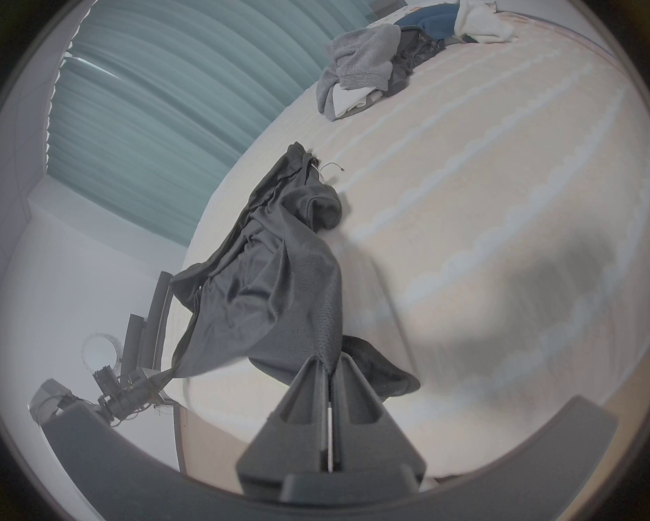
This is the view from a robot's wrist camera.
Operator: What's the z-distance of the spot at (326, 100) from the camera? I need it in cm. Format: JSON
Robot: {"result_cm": 32.0}
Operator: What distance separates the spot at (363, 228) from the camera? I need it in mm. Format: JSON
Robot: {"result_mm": 171}
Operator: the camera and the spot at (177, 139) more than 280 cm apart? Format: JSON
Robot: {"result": false}
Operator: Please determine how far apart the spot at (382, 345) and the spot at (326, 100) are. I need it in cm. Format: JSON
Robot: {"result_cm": 46.6}
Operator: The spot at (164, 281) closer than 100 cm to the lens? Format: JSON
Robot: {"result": false}
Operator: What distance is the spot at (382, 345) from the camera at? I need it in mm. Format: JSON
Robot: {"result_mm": 119}
